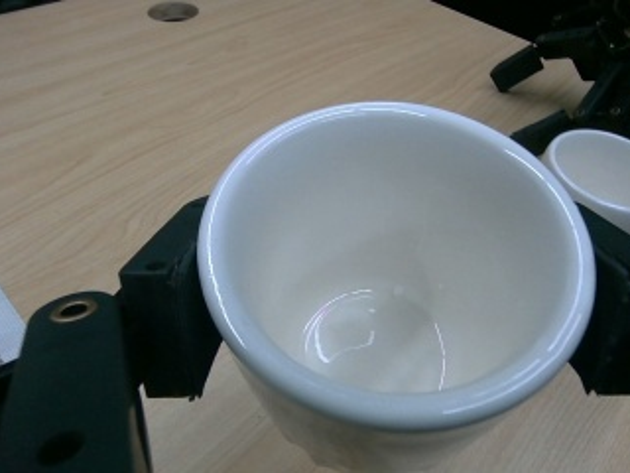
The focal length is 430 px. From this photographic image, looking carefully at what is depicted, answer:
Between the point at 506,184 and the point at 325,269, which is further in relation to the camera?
the point at 325,269

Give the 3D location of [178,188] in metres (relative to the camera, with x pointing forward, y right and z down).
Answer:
(0.281, -0.086, -0.031)

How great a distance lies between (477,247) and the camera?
0.333 ft

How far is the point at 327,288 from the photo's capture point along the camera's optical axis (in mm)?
125

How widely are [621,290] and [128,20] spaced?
0.483 meters

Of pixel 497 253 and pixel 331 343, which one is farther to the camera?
pixel 331 343

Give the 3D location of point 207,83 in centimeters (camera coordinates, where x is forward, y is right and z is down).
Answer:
(36.1, -8.8, -12.6)

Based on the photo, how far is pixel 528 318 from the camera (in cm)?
8.3

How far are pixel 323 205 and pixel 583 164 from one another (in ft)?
0.586

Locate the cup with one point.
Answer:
[398, 245]

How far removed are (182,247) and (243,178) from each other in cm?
1.9

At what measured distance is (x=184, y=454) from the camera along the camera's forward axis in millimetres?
179

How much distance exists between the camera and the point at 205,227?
0.082 metres

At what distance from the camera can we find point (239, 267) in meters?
0.088

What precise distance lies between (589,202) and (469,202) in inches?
4.76

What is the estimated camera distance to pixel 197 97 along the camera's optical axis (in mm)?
348

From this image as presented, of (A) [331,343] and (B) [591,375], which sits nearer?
(B) [591,375]

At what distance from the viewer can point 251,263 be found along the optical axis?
0.312 feet
